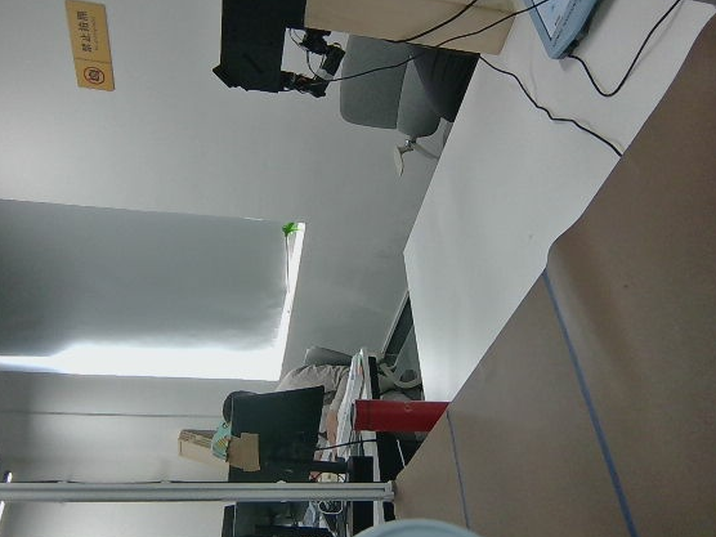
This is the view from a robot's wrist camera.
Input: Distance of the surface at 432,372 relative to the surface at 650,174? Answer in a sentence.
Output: The surface at 432,372 lies at a distance from the surface at 650,174 of about 0.96 m.
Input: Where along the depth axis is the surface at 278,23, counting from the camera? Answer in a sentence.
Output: The range from the camera to the surface at 278,23 is 1.11 m.
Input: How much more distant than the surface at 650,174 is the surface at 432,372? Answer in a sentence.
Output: Along the optical axis, the surface at 432,372 is offset behind the surface at 650,174 by 0.89 m.
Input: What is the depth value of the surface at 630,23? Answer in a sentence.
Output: Seen from the camera, the surface at 630,23 lies at a depth of 0.77 m.
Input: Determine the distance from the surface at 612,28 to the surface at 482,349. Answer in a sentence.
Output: In the real scene, the surface at 612,28 and the surface at 482,349 are separated by 0.62 m, point to point.
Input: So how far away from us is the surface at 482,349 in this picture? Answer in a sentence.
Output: The camera sees the surface at 482,349 at a depth of 1.18 m.
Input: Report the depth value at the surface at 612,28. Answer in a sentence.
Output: The estimated depth of the surface at 612,28 from the camera is 0.81 m.
